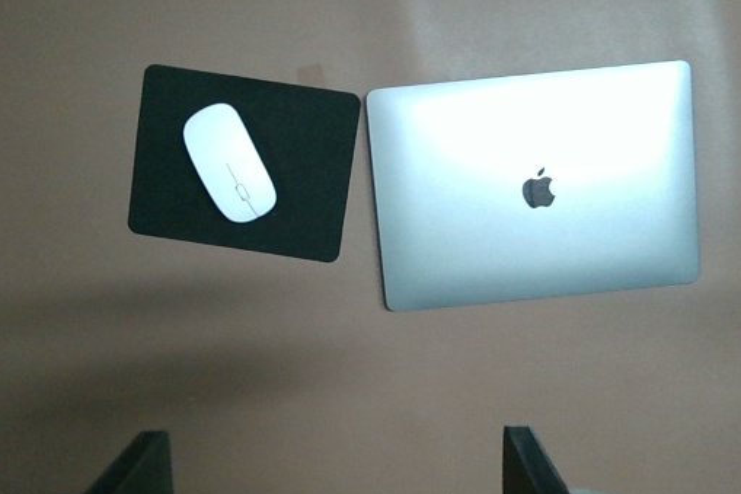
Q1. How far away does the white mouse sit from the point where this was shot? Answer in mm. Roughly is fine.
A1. 514 mm

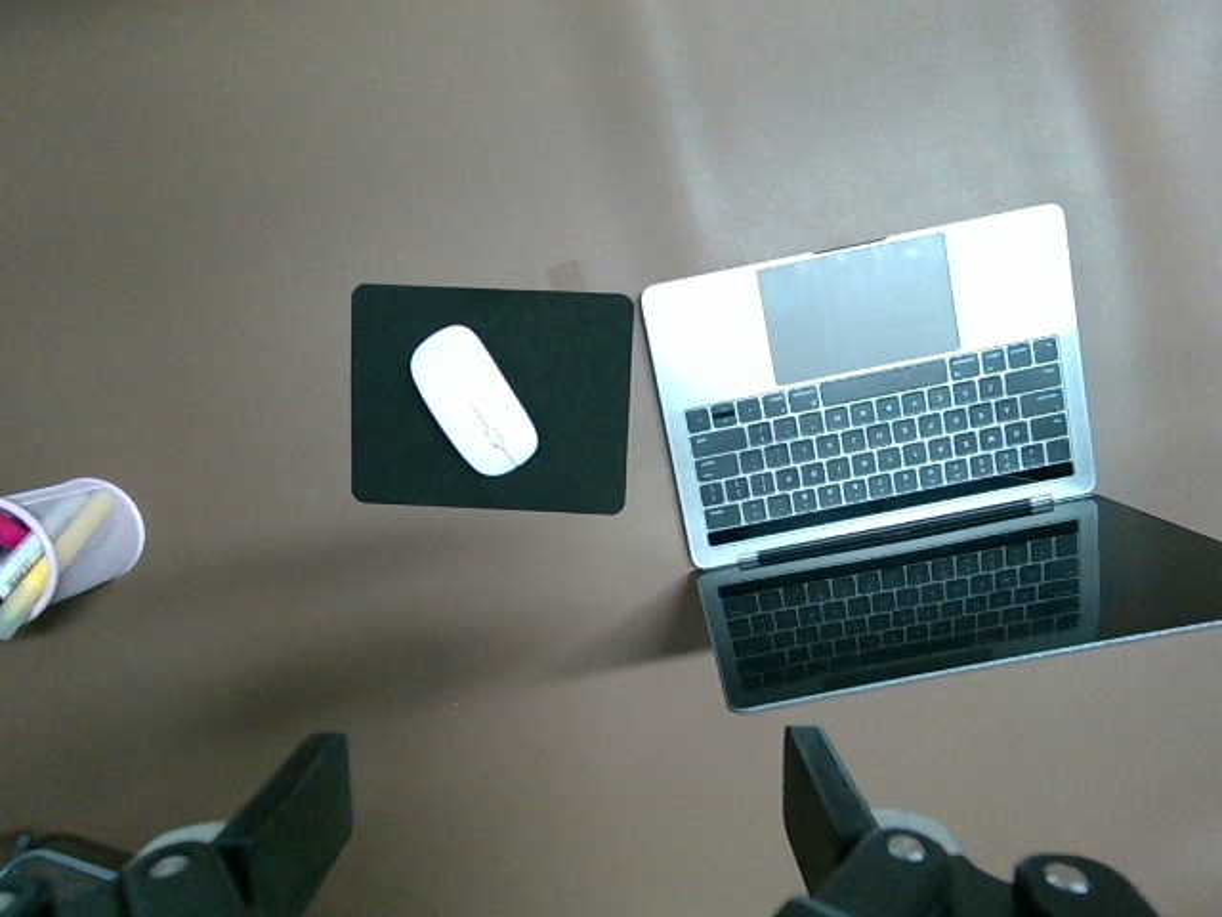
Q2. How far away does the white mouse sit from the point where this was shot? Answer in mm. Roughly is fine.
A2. 525 mm

